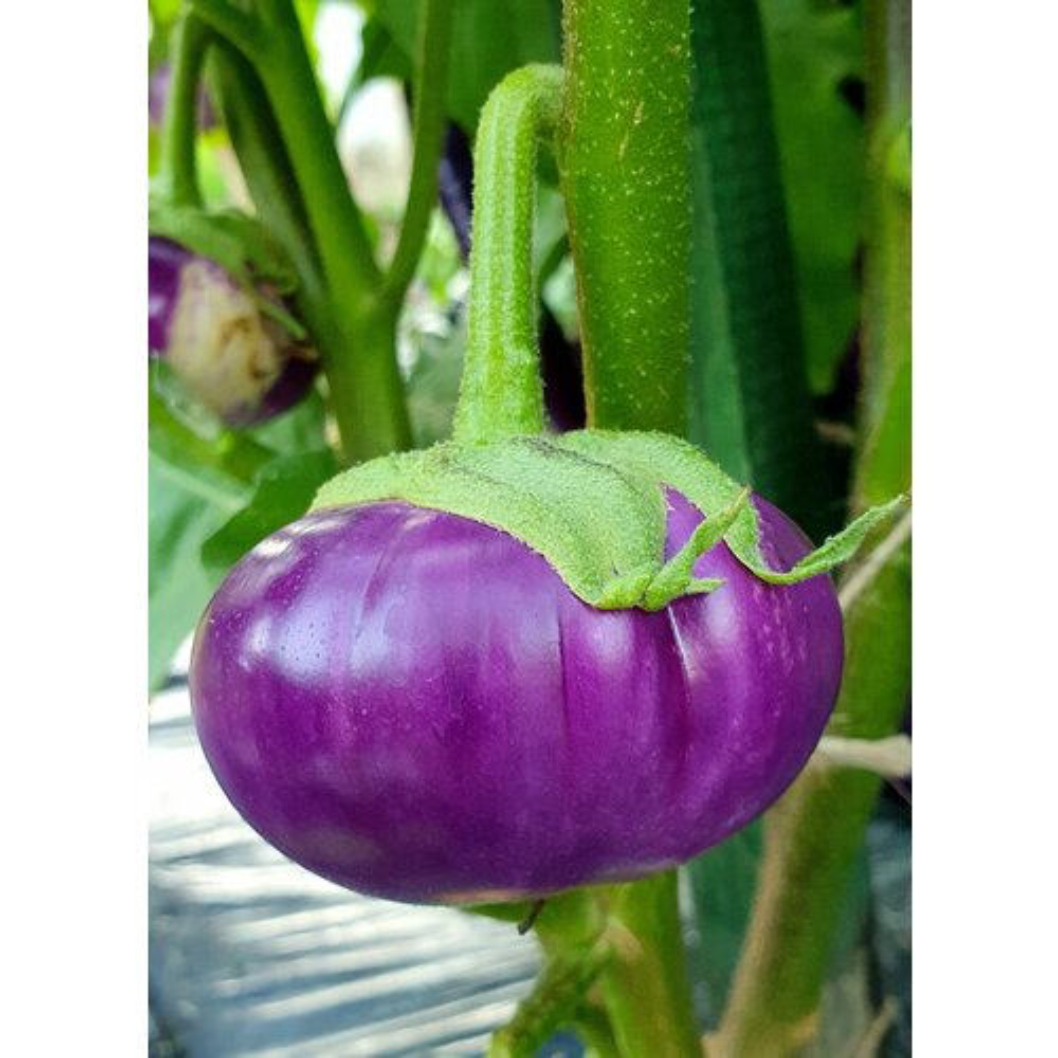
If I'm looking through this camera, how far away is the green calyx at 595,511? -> 353mm
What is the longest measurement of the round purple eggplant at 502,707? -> 90mm
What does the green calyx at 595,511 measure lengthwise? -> 78mm
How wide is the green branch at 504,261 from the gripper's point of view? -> 9mm
